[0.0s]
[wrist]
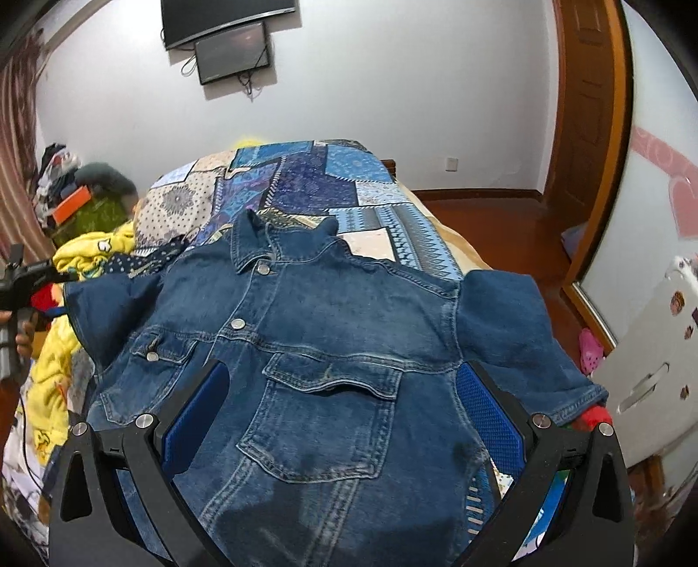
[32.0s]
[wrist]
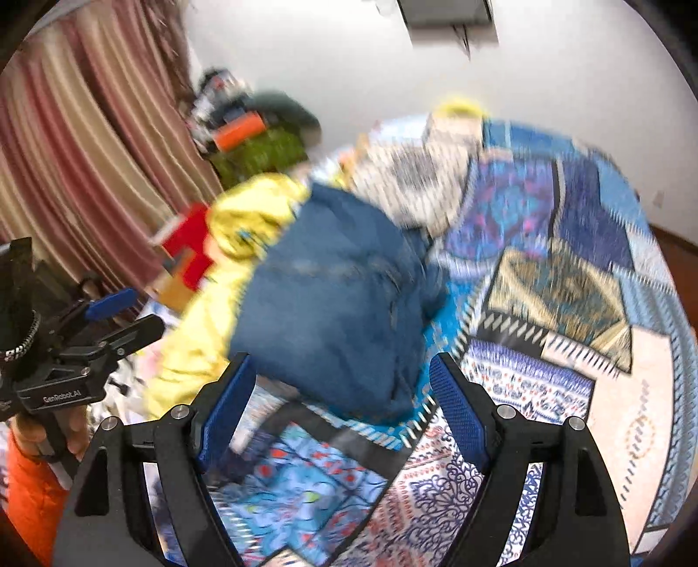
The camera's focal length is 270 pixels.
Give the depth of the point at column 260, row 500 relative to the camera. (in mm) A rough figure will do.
Measured from the camera, the point at column 260, row 500 is 231 mm away.
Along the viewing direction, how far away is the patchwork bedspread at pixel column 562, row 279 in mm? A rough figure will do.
In camera coordinates, the patchwork bedspread at pixel column 562, row 279 has a depth of 259 mm.
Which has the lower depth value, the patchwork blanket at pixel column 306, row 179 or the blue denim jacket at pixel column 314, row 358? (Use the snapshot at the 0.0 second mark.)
From the camera's viewpoint, the closer of the patchwork blanket at pixel column 306, row 179 and the blue denim jacket at pixel column 314, row 358 is the blue denim jacket.
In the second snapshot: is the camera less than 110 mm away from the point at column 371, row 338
no
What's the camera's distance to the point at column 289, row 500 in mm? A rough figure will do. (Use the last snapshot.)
From the look of it, the point at column 289, row 500 is 210 mm from the camera.
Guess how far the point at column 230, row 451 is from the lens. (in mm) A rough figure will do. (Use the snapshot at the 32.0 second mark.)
From the look of it, the point at column 230, row 451 is 302 mm from the camera.
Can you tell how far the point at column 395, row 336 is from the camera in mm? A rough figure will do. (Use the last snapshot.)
Looking through the camera, the point at column 395, row 336 is about 253 mm away.
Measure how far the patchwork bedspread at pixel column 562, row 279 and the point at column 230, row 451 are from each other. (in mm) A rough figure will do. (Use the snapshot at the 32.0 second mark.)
A straight line from the patchwork bedspread at pixel column 562, row 279 to the point at column 230, row 451 would be 499 mm long.
